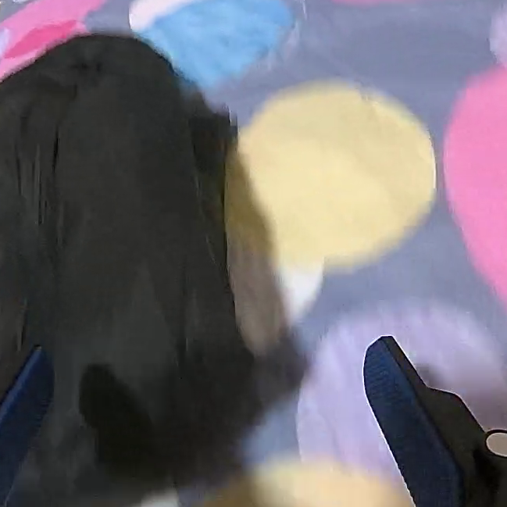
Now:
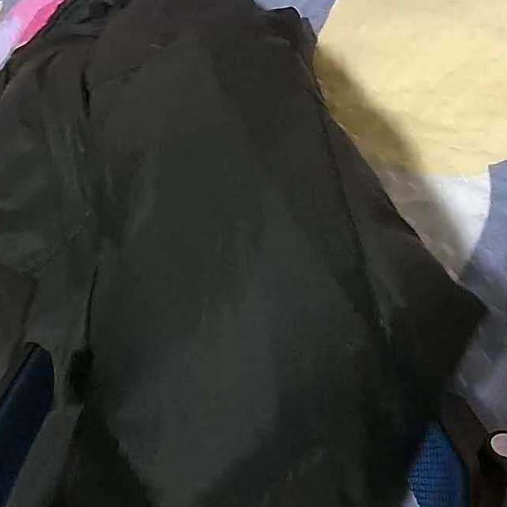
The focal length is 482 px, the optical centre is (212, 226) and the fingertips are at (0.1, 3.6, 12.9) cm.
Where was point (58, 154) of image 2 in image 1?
[27, 188]
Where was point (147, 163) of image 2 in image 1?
[84, 213]
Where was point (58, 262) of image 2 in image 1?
[10, 270]
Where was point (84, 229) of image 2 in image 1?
[35, 250]
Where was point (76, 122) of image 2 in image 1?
[45, 168]
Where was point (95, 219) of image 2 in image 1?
[45, 245]
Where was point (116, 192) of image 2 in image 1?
[62, 229]
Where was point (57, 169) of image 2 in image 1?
[23, 199]
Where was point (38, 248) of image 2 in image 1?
out of view
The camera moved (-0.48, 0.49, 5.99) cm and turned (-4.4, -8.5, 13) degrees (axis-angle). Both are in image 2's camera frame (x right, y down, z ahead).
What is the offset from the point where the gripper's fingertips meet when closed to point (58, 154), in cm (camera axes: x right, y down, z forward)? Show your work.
In image 1: (27, 188)
Lens distortion: too large to triangulate
Depth by eye ~ 17.3 cm
Right of the camera ~ -5.8 cm
Down from the camera ~ -2.7 cm
From the fingertips = (right, down, depth) - fingertips = (-5.8, -2.7, 17.3) - (0.1, 3.6, 12.9) = (-5.9, -6.3, 4.4) cm
Would the fingertips close on that exact spot? no
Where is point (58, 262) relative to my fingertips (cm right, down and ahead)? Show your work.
In image 1: (10, 270)
Lens distortion: too large to triangulate
Depth by eye ~ 15.5 cm
Right of the camera ~ -5.2 cm
Down from the camera ~ 1.2 cm
From the fingertips = (right, down, depth) - fingertips = (-5.2, 1.2, 15.5) - (0.1, 3.6, 12.9) = (-5.3, -2.4, 2.6) cm
Would the fingertips close on that exact spot? no
